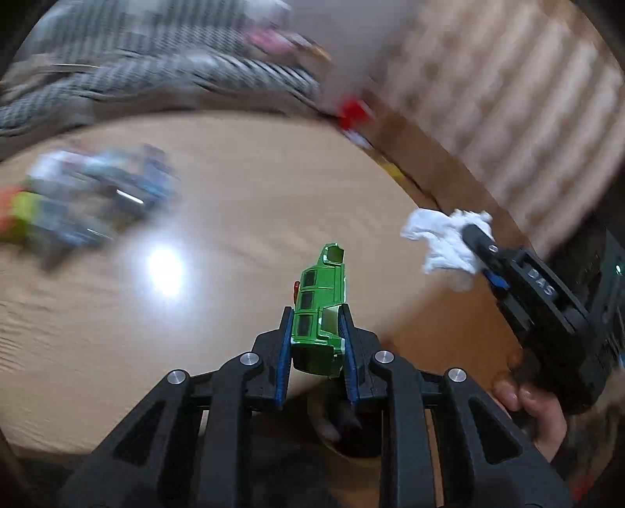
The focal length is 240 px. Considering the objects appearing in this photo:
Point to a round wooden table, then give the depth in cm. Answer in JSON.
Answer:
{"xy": [242, 203], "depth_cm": 30.0}

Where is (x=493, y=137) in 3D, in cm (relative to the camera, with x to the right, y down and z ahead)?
(128.4, -82.8, 119.7)

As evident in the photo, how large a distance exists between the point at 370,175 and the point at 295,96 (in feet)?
2.14

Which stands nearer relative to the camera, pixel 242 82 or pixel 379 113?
pixel 242 82

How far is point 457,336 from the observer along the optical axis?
94.3cm

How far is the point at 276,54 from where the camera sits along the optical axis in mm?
838

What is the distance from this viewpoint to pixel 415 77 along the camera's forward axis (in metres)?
1.47

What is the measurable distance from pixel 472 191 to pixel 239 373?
1.92 meters

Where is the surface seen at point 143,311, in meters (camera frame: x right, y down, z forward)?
(-0.150, 0.051, 0.170)

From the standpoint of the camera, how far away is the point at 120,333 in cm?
14.8

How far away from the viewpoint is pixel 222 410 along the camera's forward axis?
0.05 metres

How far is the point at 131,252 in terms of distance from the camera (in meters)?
0.20

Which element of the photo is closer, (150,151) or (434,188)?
(150,151)

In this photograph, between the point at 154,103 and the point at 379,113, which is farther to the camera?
the point at 379,113

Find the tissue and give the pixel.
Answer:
(441, 242)

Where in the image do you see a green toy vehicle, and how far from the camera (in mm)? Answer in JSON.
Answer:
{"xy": [320, 305], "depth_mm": 112}

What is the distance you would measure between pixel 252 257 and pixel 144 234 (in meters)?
0.13

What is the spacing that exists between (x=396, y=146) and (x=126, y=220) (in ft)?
6.84

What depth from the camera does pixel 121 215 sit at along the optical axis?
0.21 m

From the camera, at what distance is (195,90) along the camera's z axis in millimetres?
615
